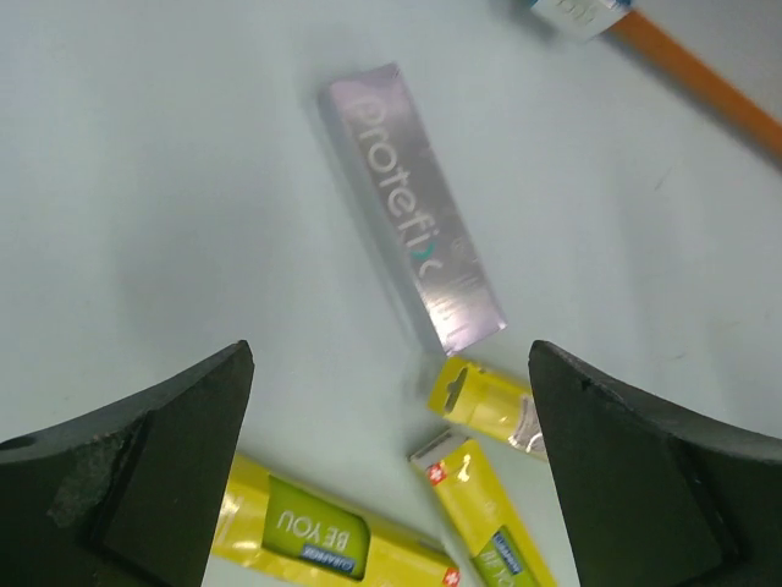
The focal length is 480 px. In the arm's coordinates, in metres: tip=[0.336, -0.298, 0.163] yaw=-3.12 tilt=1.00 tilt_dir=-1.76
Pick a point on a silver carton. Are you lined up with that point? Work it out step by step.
Silver carton: at (414, 202)
Where the gripper would land if it went straight down: (316, 347)
Error right in the picture ~ 0.050 m
Error up in the picture ~ 0.083 m
Picture right, in the arm's axes = (cos(yaw), sin(yaw)) = (cos(-3.12), sin(-3.12)) = (-1.000, -0.022)
Picture up, in the arm's axes = (-sin(yaw), cos(yaw)) = (0.022, -1.000)
Move = error right * picture right + error up * picture up = 0.050 * (-1.000, -0.022) + 0.083 * (0.022, -1.000) = (-0.048, -0.084) m
Target = tip + move = (0.336, -0.298) + (-0.048, -0.084) = (0.288, -0.382) m
Distance to move = sqrt((-0.048)**2 + (-0.084)**2) = 0.097 m
Lined up (within 0.02 m)? 0.097 >= 0.02, so no
